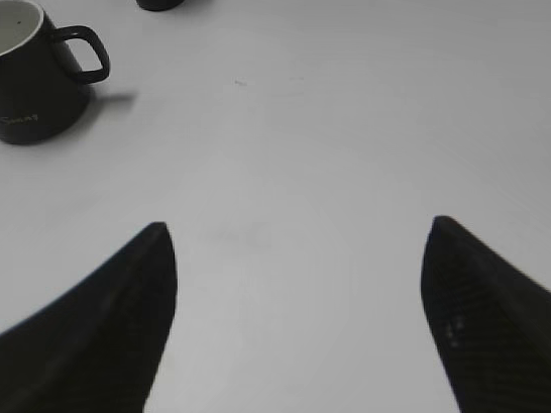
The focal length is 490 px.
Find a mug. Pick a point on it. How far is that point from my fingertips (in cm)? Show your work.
Where the fingertips would meet: pixel (301, 259), depth ≈ 12.1 cm
Mug: pixel (35, 93), depth ≈ 38.9 cm
Ahead = object depth − fingertip depth = 38.9 − 12.1 = 26.8 cm
Right of the fingertips ≈ -20.9 cm
Down from the fingertips ≈ -7.4 cm
Total distance = √(ahead² + right² + down²) = √(26.8² + (-20.9)² + (-7.4)²) = 34.8 cm
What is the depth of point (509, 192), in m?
0.372
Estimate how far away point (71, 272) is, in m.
0.347
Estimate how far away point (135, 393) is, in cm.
9.5
